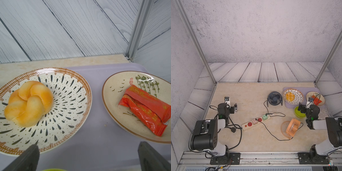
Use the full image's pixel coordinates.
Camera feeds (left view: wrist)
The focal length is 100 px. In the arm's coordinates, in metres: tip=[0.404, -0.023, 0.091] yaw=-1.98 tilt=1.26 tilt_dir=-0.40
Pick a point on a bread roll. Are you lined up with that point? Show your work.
Bread roll: at (28, 103)
Going straight down, the gripper lands at: (85, 163)
Error right in the image ≈ -0.103 m
Error up in the image ≈ 0.075 m
Image right, in the arm's axes = (cos(yaw), sin(yaw)) = (cos(-1.98), sin(-1.98)) = (-0.398, -0.917)
Image up, in the arm's axes = (-sin(yaw), cos(yaw)) = (0.917, -0.398)
Move = error right · image right + error up · image up = -0.103 · (-0.398, -0.917) + 0.075 · (0.917, -0.398) = (0.110, 0.065) m
Target = tip + move = (0.404, -0.023) + (0.110, 0.065) = (0.514, 0.042) m
Length of the move = √(0.110² + 0.065²) = 0.128 m
Lined up (within 0.02 m)? 0.128 ≥ 0.02, so no
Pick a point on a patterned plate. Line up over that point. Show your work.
Patterned plate: at (74, 91)
Going straight down, the gripper lands at: (85, 163)
Error right in the image ≈ -0.025 m
Error up in the image ≈ 0.126 m
Image right, in the arm's axes = (cos(yaw), sin(yaw)) = (cos(-1.98), sin(-1.98)) = (-0.398, -0.917)
Image up, in the arm's axes = (-sin(yaw), cos(yaw)) = (0.917, -0.398)
Move = error right · image right + error up · image up = -0.025 · (-0.398, -0.917) + 0.126 · (0.917, -0.398) = (0.125, -0.027) m
Target = tip + move = (0.404, -0.023) + (0.125, -0.027) = (0.529, -0.050) m
Length of the move = √(0.125² + (-0.027)²) = 0.128 m
Lined up before moving (within 0.02 m)? 0.128 ≥ 0.02, so no
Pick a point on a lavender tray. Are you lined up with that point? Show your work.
Lavender tray: at (96, 140)
Going straight down, the gripper lands at: (85, 163)
Error right in the image ≈ 0.020 m
Error up in the image ≈ 0.032 m
Image right, in the arm's axes = (cos(yaw), sin(yaw)) = (cos(-1.98), sin(-1.98)) = (-0.398, -0.917)
Image up, in the arm's axes = (-sin(yaw), cos(yaw)) = (0.917, -0.398)
Move = error right · image right + error up · image up = 0.020 · (-0.398, -0.917) + 0.032 · (0.917, -0.398) = (0.021, -0.031) m
Target = tip + move = (0.404, -0.023) + (0.021, -0.031) = (0.425, -0.054) m
Length of the move = √(0.021² + (-0.031)²) = 0.037 m
Lined up (within 0.02 m)? 0.037 ≥ 0.02, so no
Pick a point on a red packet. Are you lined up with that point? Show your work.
Red packet: at (148, 104)
Going straight down, the gripper lands at: (85, 163)
Error right in the image ≈ 0.119 m
Error up in the image ≈ 0.082 m
Image right, in the arm's axes = (cos(yaw), sin(yaw)) = (cos(-1.98), sin(-1.98)) = (-0.398, -0.917)
Image up, in the arm's axes = (-sin(yaw), cos(yaw)) = (0.917, -0.398)
Move = error right · image right + error up · image up = 0.119 · (-0.398, -0.917) + 0.082 · (0.917, -0.398) = (0.028, -0.142) m
Target = tip + move = (0.404, -0.023) + (0.028, -0.142) = (0.432, -0.165) m
Length of the move = √(0.028² + (-0.142)²) = 0.145 m
Lined up (within 0.02 m)? 0.145 ≥ 0.02, so no
